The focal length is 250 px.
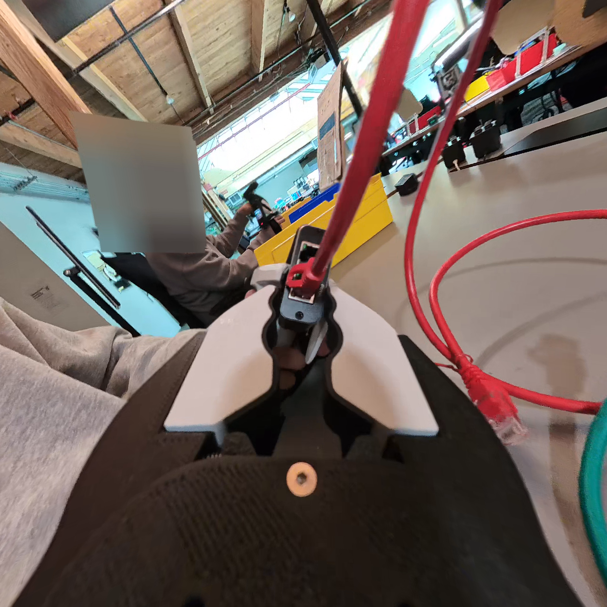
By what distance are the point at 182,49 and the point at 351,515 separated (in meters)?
5.575

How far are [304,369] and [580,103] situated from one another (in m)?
2.390

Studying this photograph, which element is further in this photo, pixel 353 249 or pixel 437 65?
pixel 437 65

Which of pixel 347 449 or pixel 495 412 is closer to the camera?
pixel 495 412

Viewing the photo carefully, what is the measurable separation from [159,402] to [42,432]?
25.3cm

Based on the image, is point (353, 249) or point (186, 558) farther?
point (353, 249)

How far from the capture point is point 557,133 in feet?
1.466

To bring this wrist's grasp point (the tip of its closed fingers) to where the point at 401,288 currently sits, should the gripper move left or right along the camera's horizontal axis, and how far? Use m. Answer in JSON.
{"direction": "right", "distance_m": 0.123}

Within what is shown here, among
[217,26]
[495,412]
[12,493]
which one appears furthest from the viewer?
[217,26]

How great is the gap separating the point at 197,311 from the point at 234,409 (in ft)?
3.412

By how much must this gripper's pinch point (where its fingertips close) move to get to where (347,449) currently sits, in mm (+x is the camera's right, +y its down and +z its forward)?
(31, 110, 33)

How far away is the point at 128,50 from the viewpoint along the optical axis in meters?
3.253

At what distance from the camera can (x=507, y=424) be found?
11.9 cm

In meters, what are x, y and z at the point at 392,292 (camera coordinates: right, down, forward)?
(0.113, -0.014, 0.325)

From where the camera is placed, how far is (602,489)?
0.104 meters

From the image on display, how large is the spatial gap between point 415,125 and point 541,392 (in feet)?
10.012

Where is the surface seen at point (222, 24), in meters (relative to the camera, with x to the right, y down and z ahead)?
(-1.206, -4.162, 3.804)

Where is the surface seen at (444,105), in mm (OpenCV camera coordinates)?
(1096, -1544, 1982)

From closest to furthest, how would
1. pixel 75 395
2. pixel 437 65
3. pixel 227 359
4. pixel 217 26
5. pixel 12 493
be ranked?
pixel 227 359, pixel 12 493, pixel 75 395, pixel 437 65, pixel 217 26

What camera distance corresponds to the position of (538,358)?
16.1cm

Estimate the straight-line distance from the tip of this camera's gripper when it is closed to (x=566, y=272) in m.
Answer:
0.217

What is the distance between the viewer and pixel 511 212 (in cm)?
32.1

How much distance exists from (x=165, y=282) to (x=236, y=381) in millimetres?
1006

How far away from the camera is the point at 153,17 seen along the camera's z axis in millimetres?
2580

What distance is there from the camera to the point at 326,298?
128 millimetres

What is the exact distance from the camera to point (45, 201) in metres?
3.916

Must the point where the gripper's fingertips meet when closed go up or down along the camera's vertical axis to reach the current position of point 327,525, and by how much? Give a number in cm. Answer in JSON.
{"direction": "down", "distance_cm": 4.6}
